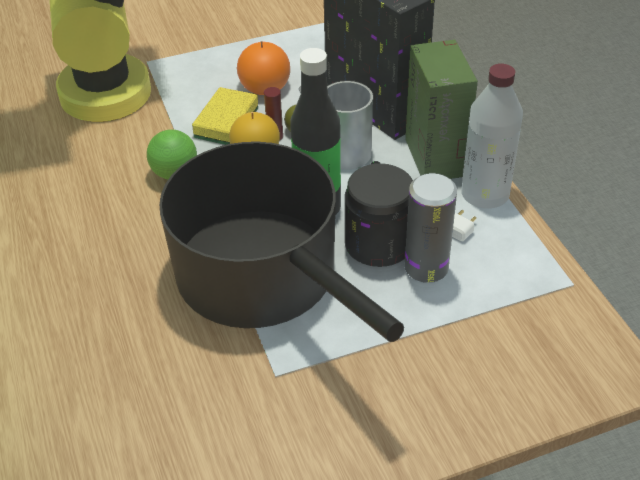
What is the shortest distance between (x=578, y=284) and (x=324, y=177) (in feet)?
1.078

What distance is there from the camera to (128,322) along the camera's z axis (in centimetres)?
108.6

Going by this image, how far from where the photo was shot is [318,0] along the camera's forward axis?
157.6 cm

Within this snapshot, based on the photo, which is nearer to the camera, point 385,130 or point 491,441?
point 491,441

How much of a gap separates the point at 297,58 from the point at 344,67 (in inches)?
6.12

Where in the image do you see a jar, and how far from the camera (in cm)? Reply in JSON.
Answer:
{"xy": [377, 214], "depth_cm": 107.1}

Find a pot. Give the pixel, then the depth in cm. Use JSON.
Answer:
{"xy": [258, 222], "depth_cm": 119.0}

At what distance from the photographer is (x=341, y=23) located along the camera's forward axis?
1273 millimetres

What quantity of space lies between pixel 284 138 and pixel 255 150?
185 mm

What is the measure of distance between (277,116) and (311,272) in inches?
14.56

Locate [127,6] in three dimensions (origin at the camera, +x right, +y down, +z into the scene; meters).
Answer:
(-0.325, -0.394, 1.576)

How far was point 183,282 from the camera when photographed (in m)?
1.069

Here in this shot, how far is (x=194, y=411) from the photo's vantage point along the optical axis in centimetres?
99.7

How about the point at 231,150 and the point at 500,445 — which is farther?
the point at 231,150

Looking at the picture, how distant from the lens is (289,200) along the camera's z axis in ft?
3.864

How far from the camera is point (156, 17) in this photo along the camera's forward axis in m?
1.549

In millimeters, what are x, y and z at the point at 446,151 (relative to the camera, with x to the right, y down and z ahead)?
(164, -115, 1209)

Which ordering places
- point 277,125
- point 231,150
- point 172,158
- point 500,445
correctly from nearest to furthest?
point 500,445
point 231,150
point 172,158
point 277,125

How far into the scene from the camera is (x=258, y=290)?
3.362 ft
